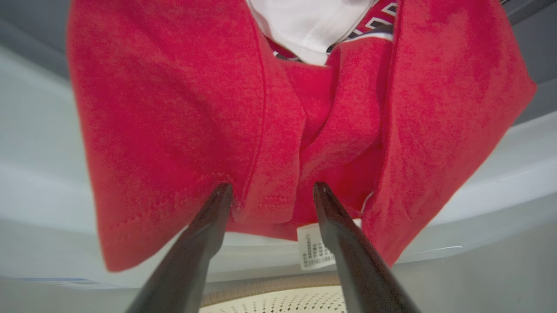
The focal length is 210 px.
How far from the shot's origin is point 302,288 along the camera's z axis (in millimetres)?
204

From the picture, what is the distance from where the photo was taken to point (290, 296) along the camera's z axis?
20.1cm

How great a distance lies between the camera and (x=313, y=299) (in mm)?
208

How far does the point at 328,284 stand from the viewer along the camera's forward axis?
0.671 feet

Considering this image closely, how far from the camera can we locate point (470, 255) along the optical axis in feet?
1.166

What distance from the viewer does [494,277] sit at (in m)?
0.335

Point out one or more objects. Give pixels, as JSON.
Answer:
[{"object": "clothes", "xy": [174, 122]}, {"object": "white label", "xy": [316, 251]}]
